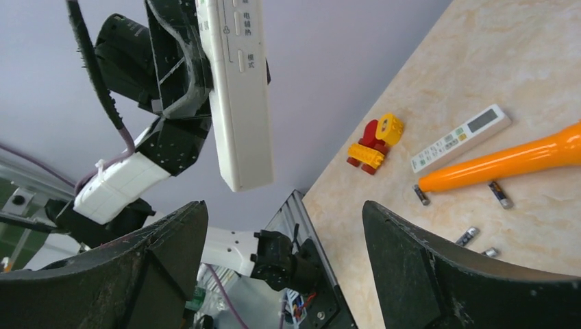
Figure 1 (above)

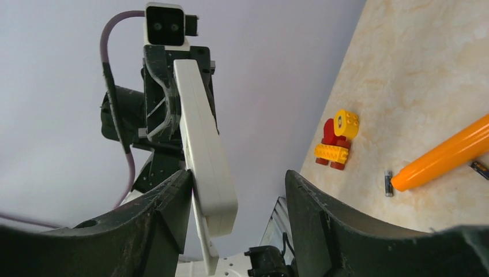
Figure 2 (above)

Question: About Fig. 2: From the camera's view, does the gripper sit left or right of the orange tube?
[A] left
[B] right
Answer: [A] left

